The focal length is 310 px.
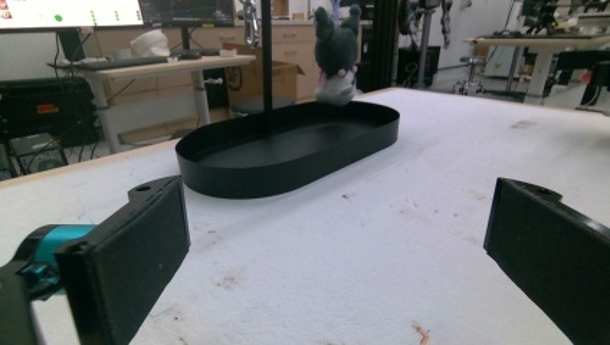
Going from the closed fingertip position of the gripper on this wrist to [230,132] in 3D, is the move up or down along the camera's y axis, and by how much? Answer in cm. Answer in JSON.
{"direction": "up", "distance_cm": 5.7}

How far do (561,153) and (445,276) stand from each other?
0.931 ft

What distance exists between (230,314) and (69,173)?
282 millimetres

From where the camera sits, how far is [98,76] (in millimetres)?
1213

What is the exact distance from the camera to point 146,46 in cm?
159.4

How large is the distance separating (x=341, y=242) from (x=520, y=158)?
0.838ft

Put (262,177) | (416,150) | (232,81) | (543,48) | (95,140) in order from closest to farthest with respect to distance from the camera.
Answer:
(262,177) < (416,150) < (543,48) < (95,140) < (232,81)

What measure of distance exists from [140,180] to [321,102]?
26.1cm

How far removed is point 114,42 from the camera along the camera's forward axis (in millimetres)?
1589

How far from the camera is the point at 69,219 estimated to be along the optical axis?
25.2 centimetres

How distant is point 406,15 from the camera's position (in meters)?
3.316

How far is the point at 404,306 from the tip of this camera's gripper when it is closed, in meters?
0.095

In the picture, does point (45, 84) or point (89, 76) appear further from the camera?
point (45, 84)

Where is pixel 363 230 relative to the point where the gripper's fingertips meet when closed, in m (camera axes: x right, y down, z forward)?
(0.033, 0.035, 0.116)

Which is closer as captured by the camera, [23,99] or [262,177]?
[262,177]

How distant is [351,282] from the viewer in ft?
0.604

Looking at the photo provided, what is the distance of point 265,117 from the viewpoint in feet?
1.371

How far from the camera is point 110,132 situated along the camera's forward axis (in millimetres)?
1591

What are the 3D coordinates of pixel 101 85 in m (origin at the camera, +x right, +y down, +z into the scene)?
(-0.985, -0.421, 1.496)

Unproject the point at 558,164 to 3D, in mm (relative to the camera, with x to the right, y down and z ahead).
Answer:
(270, -8, 329)

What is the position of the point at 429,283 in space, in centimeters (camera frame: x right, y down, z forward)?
(7.2, 6.5, 18.1)

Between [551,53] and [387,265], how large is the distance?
2.022 m

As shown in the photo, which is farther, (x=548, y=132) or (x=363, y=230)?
(x=548, y=132)

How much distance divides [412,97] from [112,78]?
1.142 metres

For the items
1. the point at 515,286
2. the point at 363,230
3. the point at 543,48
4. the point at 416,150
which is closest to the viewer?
the point at 515,286

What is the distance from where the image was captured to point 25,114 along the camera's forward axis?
1900mm

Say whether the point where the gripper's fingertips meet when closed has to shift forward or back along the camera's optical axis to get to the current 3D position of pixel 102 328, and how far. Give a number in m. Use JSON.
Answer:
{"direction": "back", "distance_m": 0.058}
